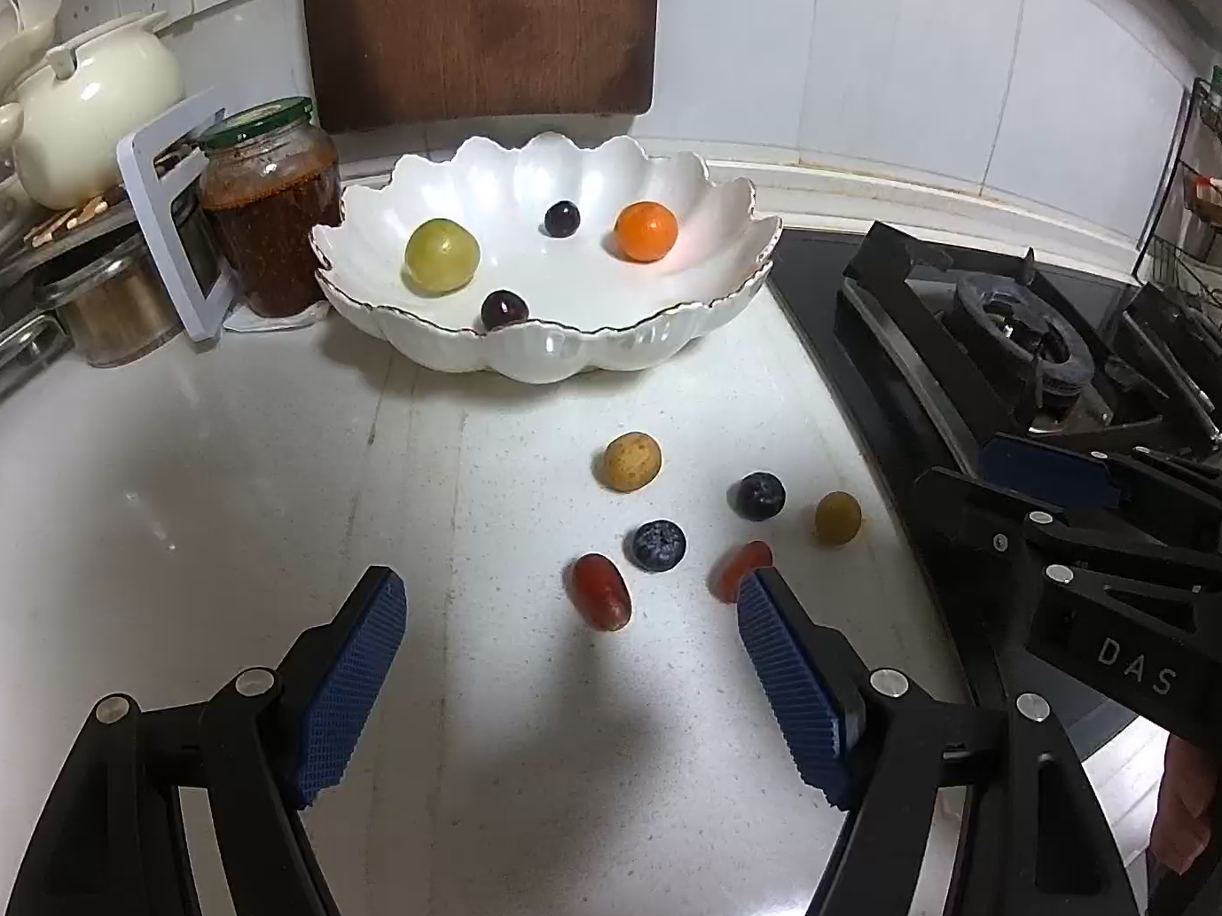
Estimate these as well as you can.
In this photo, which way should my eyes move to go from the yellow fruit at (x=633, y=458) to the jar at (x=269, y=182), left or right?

left

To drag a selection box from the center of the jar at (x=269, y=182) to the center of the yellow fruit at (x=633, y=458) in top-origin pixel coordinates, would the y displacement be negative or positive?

positive

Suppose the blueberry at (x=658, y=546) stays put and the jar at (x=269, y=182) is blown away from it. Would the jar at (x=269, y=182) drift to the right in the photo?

no

